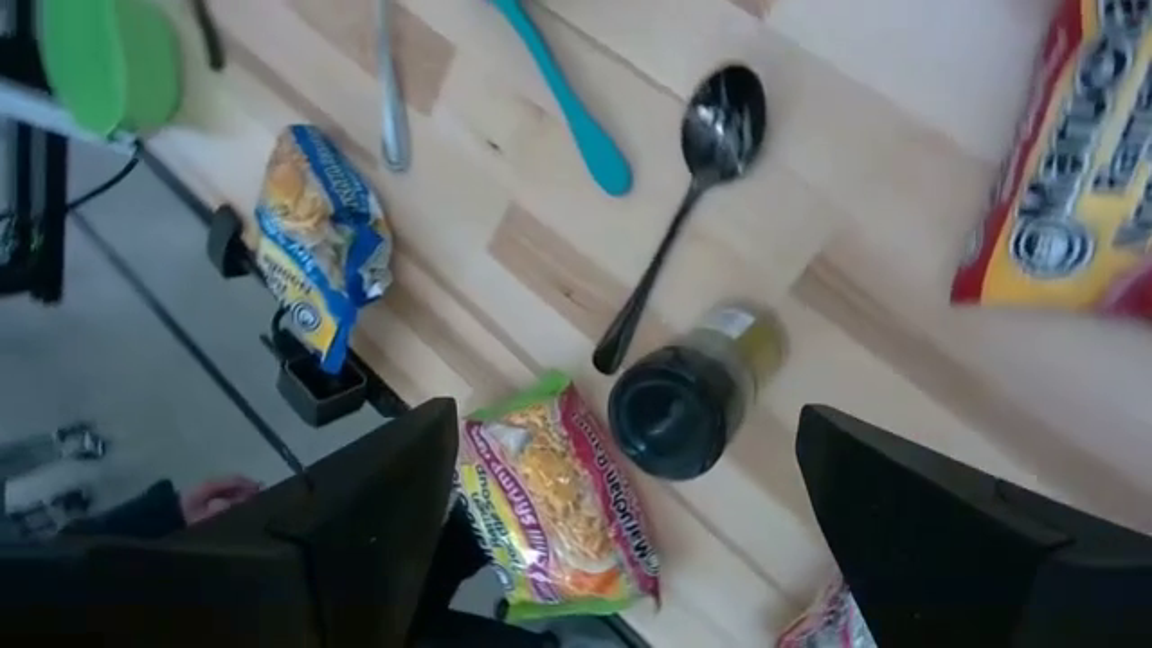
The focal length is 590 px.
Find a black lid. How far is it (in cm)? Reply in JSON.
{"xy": [670, 404], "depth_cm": 19.9}
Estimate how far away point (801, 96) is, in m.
0.25
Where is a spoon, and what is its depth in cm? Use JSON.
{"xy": [726, 117], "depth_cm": 24.7}
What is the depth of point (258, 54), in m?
0.41
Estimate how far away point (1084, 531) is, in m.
0.06
